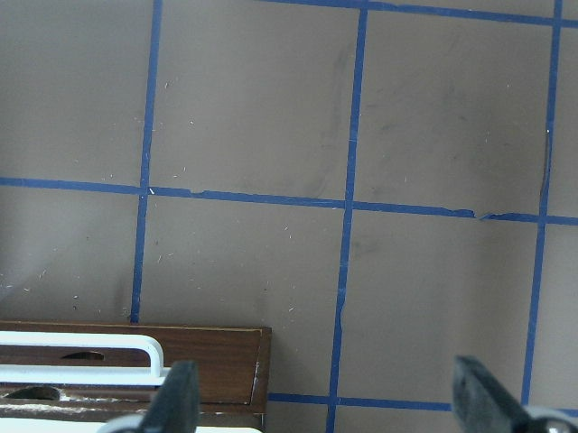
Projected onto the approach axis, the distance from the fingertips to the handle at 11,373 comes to 195 mm.
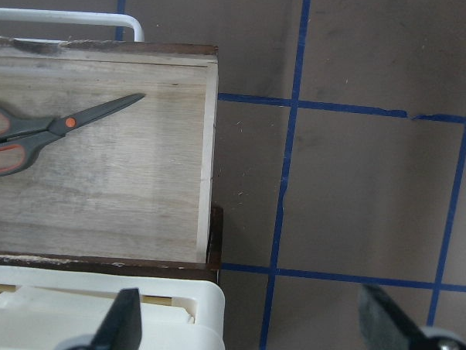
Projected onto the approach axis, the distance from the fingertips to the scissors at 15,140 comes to 215 mm.
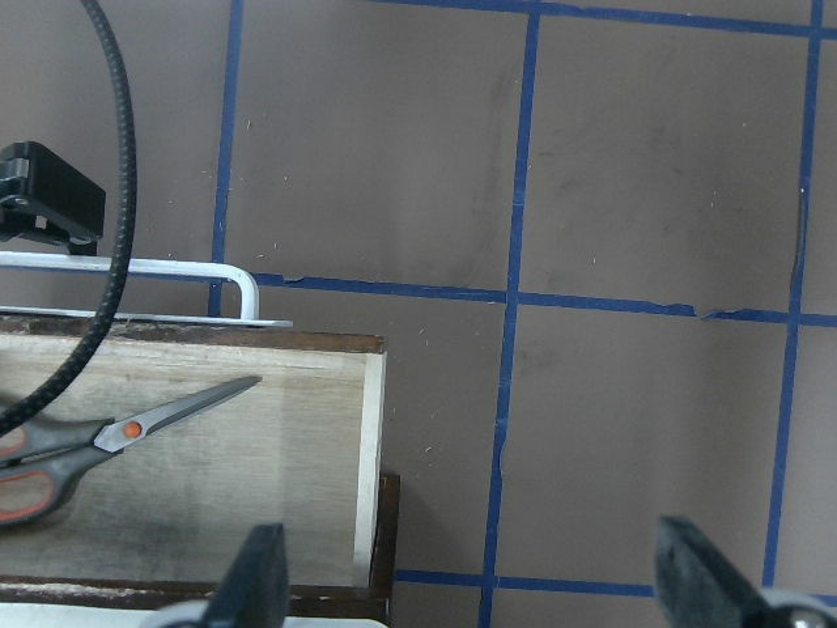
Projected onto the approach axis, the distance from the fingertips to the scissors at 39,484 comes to 192 mm.
